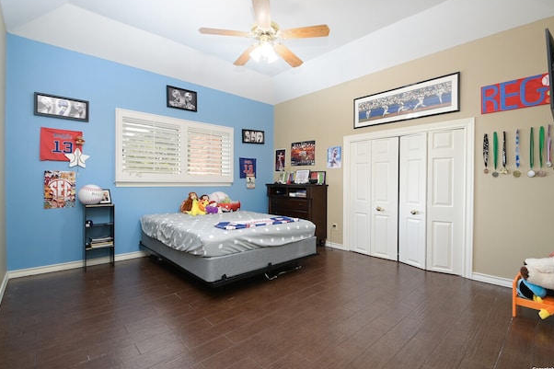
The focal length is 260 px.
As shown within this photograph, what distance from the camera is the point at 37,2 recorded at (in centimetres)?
288

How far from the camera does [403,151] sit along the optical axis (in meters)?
3.97

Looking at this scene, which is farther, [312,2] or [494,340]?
[312,2]

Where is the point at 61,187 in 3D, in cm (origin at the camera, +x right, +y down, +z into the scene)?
(-294, 4, 352)

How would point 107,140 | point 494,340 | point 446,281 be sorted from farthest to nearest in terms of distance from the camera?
1. point 107,140
2. point 446,281
3. point 494,340

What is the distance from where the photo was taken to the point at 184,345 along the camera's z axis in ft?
6.38

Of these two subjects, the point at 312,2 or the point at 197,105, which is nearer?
the point at 312,2

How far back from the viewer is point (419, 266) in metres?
3.76

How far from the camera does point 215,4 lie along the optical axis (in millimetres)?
3123

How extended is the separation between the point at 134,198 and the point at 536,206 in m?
5.33

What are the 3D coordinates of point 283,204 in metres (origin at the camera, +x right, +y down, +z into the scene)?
(0.14, 0.41, 5.23)

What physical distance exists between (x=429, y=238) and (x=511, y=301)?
3.67ft

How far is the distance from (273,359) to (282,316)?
605 millimetres

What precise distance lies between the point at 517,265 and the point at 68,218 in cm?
573

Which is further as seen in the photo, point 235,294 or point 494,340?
point 235,294

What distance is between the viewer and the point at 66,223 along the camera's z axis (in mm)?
3575

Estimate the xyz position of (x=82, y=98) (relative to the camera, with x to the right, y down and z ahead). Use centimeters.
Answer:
(-278, -123, 369)

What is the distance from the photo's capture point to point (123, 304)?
8.55 ft

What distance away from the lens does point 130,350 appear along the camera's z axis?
1883 mm

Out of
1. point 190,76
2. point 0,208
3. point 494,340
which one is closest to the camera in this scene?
point 494,340

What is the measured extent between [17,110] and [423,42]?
17.7ft

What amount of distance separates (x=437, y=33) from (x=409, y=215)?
8.28 feet

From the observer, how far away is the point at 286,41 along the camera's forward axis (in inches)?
155
